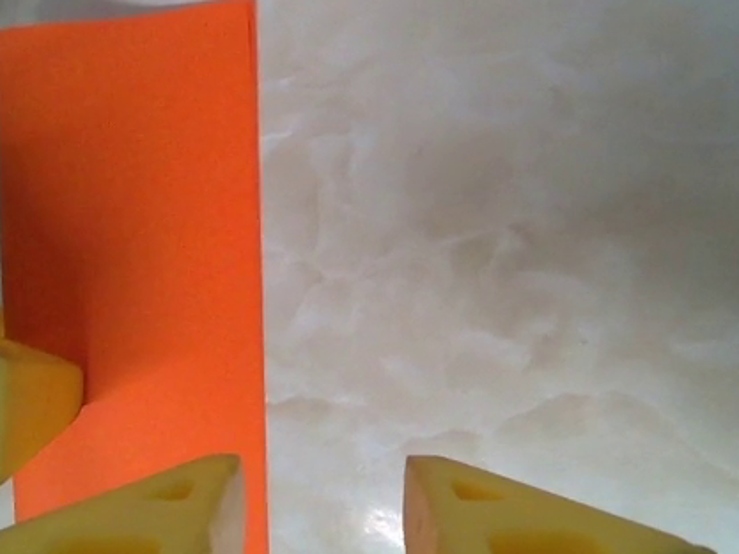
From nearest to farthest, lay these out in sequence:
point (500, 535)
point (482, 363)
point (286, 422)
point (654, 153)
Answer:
point (500, 535)
point (654, 153)
point (482, 363)
point (286, 422)

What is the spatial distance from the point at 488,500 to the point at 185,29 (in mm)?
146

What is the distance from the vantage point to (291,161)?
16.4 centimetres

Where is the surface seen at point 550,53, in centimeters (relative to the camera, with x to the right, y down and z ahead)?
(3.3, -4.1, 12.8)

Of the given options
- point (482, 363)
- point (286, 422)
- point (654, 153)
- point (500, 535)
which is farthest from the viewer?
point (286, 422)

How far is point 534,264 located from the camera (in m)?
0.14

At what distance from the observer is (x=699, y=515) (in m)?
0.12

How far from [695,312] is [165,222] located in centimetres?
13.0

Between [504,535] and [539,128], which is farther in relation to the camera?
[539,128]

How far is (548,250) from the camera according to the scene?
133 millimetres

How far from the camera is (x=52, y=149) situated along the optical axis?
20.1 cm

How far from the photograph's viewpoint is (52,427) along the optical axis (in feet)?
0.60

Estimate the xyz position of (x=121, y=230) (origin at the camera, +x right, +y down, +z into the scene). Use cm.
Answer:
(-7.1, -1.3, 19.3)

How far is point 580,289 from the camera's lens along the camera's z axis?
0.431 ft

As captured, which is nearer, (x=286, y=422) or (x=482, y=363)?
(x=482, y=363)

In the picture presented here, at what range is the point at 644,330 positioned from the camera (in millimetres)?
126

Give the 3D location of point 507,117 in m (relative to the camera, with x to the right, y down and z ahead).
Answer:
(0.026, -0.031, 0.134)

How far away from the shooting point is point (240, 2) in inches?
6.56

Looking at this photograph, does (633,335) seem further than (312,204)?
No

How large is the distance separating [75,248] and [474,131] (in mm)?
127

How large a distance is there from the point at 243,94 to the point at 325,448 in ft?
0.29

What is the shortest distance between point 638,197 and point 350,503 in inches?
3.71

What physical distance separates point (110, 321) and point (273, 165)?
0.07 metres
